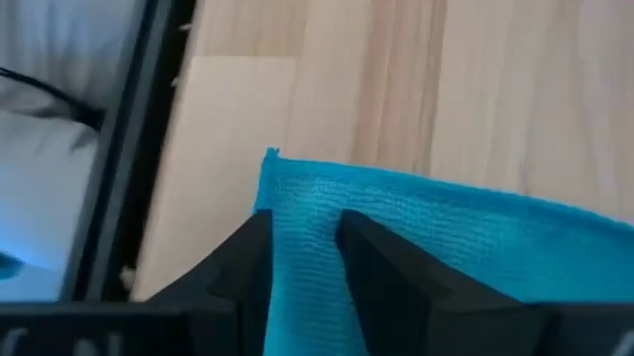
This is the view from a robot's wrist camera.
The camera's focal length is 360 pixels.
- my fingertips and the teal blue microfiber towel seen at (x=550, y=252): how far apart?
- It measures 6.1 cm.
